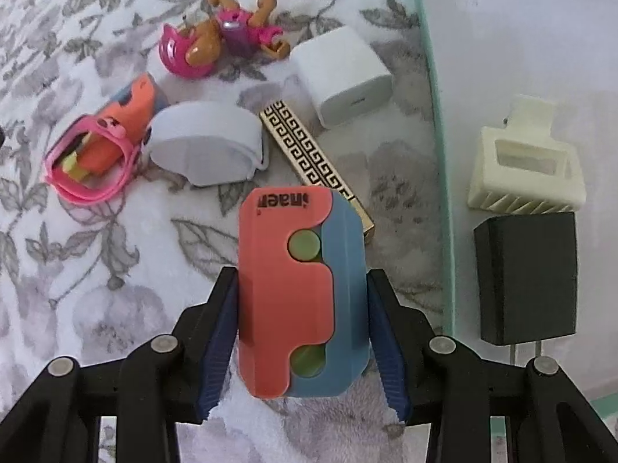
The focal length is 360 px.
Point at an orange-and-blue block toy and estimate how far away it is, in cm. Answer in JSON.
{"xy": [302, 291], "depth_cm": 10.7}
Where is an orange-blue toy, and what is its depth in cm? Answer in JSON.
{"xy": [130, 117], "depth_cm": 20.0}
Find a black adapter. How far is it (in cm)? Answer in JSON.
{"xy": [525, 276], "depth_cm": 11.4}
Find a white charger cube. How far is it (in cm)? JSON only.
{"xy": [342, 76], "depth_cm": 17.0}
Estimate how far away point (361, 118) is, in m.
0.189
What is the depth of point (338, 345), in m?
0.101
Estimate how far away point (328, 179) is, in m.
0.159
